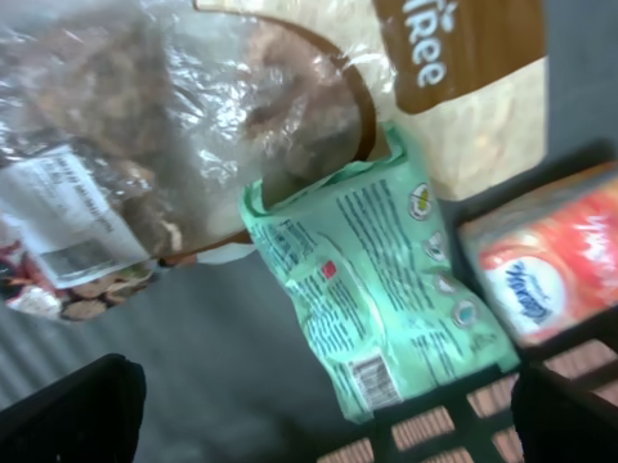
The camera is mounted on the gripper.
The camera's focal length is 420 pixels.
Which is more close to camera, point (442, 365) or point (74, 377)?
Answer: point (74, 377)
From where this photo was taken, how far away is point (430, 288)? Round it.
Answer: 16 centimetres
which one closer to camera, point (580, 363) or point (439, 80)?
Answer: point (439, 80)
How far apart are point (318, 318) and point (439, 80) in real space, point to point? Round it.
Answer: 10 centimetres
